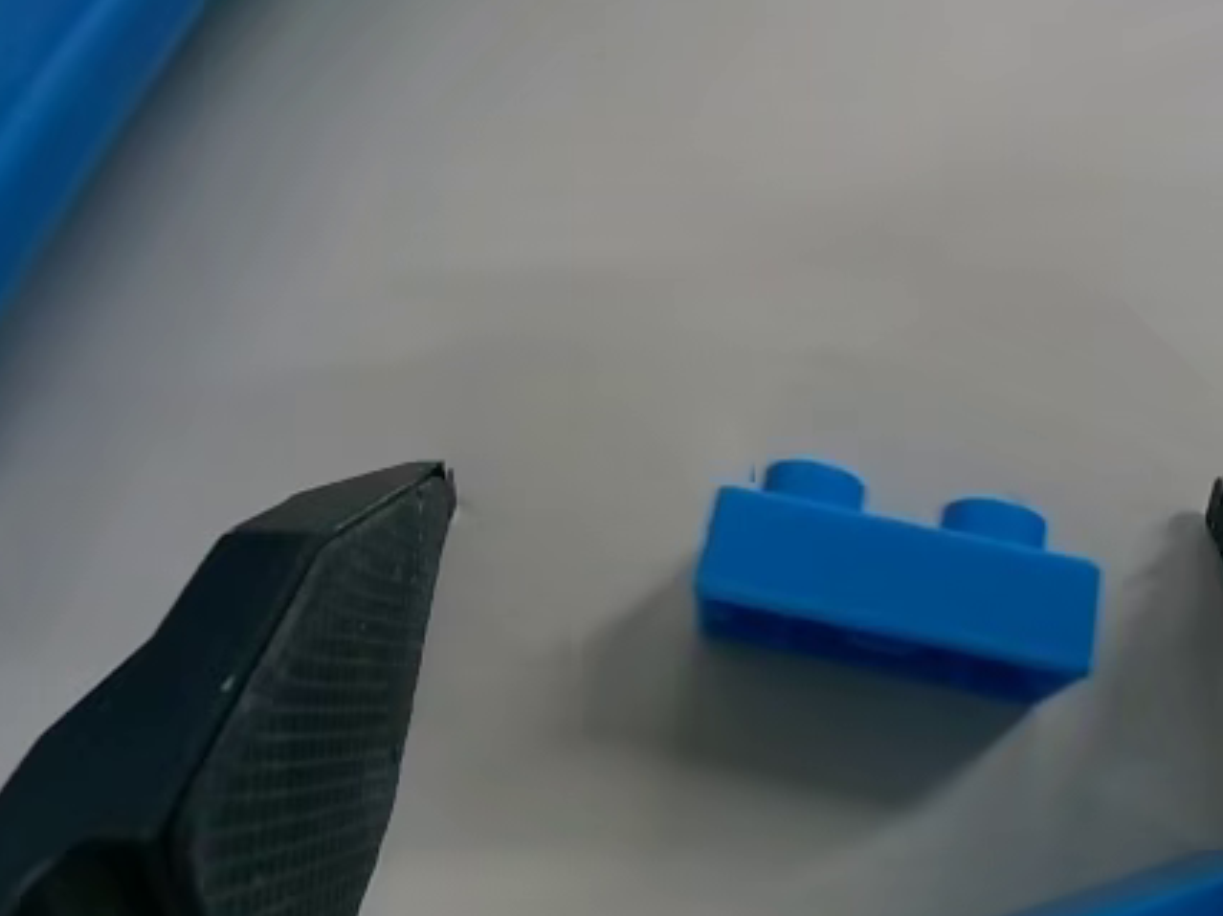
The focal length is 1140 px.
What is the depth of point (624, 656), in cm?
10.1
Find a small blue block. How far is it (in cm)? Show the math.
Pixel: (963, 601)
Endpoints: (708, 534), (1095, 620)
Span in pixels = sqrt((1095 - 708)^2 + (620 - 534)^2) = 396 px
Real span ≈ 3.1 cm
Distance = focal length * real span / span in pixels = 1140 * 3.1 / 396 = 8.9 cm
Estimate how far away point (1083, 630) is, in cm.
8.8
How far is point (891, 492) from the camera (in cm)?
10.5
